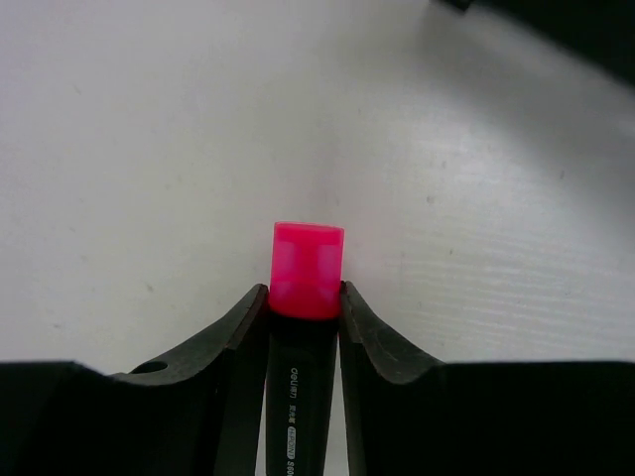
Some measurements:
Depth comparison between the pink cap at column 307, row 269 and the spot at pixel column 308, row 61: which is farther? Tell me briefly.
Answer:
That's the spot at pixel column 308, row 61.
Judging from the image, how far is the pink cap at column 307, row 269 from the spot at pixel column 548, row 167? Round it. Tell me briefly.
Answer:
~12 cm
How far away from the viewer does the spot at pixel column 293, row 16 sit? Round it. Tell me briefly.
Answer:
About 19 cm.
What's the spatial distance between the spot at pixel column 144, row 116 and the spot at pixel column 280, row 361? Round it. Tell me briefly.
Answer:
roughly 16 cm
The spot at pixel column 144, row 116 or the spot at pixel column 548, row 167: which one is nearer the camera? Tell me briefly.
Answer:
It's the spot at pixel column 548, row 167.
